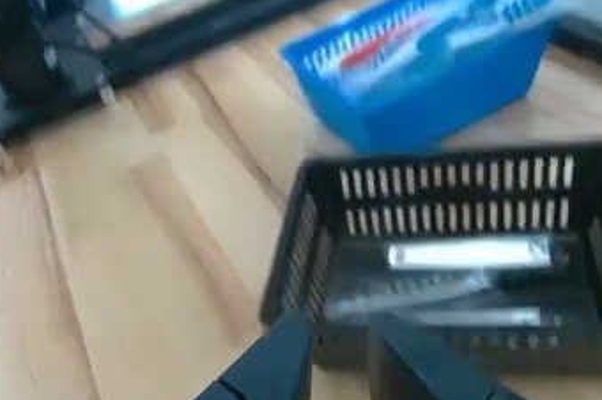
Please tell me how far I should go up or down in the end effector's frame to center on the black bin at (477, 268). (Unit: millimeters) For the arm to point straight at the black bin at (477, 268), its up/down shift in the gripper's own frame is 59 mm down.
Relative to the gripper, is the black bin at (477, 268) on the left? nope
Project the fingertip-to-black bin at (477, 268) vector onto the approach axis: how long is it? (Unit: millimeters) The forward distance from the fingertips along the approach axis to the black bin at (477, 268) is 164 mm.
